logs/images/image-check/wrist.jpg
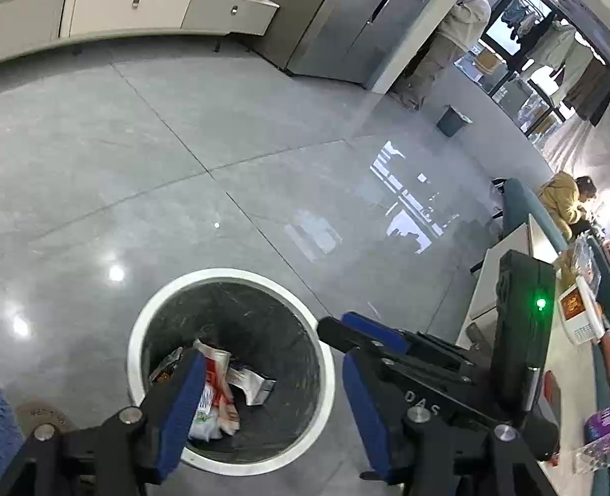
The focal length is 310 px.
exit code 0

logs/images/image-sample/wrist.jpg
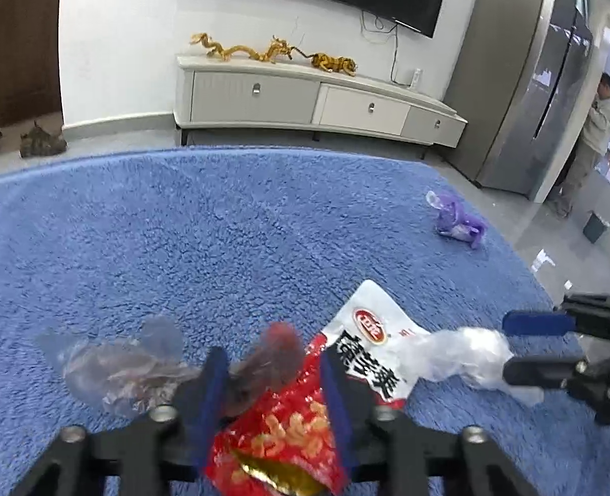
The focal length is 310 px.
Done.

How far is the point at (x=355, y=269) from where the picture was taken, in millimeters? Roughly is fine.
222

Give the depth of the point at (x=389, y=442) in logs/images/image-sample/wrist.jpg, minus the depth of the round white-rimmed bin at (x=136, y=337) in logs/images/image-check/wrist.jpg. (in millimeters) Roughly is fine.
-206

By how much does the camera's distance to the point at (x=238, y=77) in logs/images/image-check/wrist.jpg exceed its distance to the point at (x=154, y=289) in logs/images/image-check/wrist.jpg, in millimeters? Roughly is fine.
738

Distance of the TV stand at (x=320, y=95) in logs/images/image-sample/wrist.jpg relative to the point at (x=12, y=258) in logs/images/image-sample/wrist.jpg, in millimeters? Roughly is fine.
1423

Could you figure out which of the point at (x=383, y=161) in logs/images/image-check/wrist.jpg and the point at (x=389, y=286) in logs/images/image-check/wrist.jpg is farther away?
point at (x=383, y=161) in logs/images/image-check/wrist.jpg

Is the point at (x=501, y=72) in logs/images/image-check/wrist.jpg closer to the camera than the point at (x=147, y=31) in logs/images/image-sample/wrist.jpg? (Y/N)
N.

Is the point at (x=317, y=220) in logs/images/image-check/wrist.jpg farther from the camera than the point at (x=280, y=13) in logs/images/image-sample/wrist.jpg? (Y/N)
N.

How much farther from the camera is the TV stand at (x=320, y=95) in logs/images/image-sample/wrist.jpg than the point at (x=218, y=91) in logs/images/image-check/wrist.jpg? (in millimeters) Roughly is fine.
195

